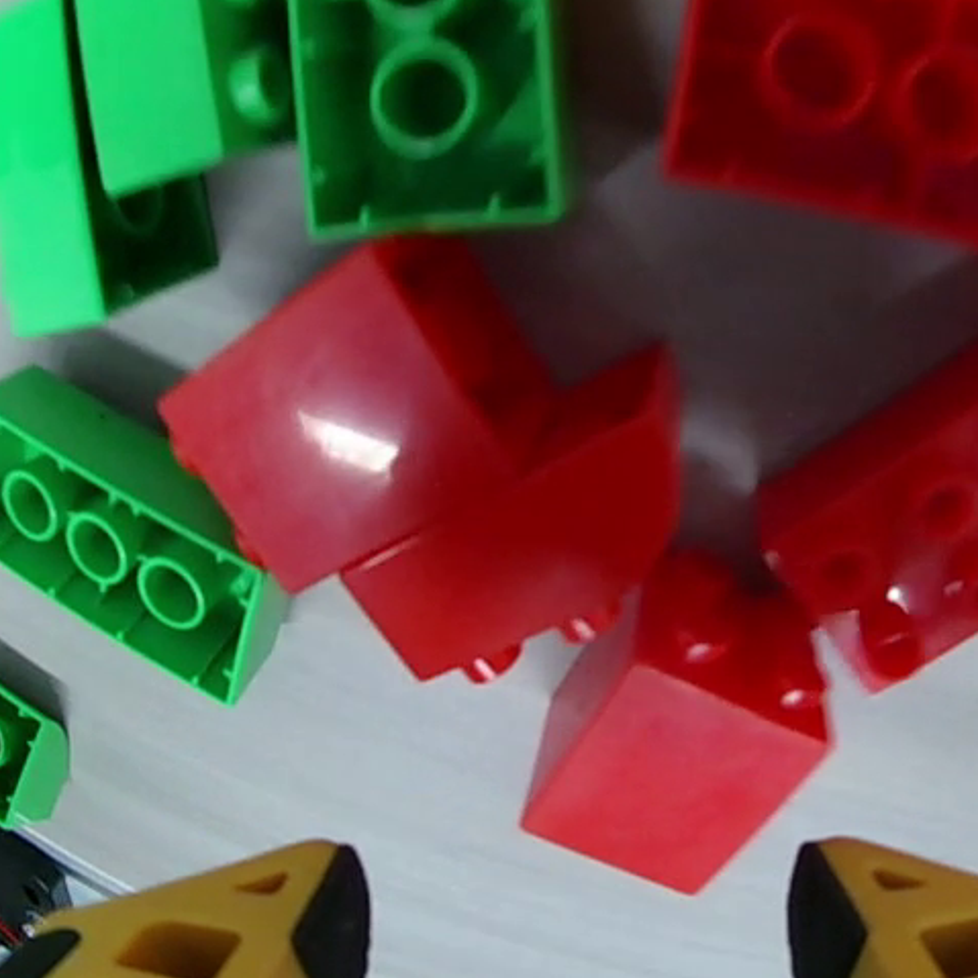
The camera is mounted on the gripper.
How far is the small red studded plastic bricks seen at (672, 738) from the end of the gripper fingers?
About 2.5 cm
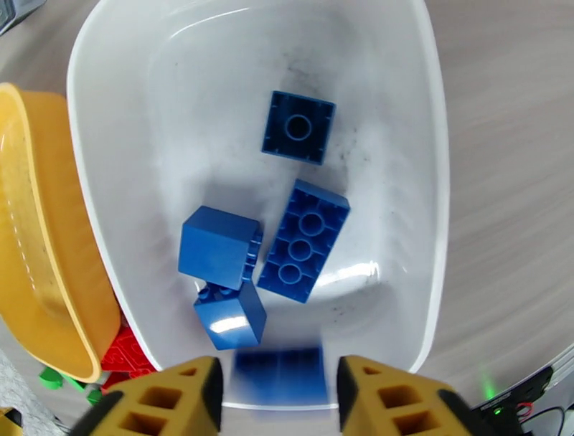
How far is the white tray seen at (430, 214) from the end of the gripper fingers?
About 8.3 cm
